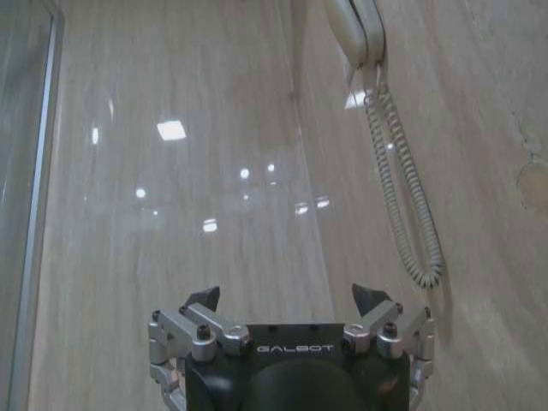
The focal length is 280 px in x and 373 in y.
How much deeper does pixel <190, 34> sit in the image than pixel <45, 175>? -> around 26.3 cm
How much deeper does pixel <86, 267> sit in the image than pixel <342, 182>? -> around 24.1 cm
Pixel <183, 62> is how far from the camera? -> around 122.0 cm
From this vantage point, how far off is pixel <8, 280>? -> around 86.2 cm
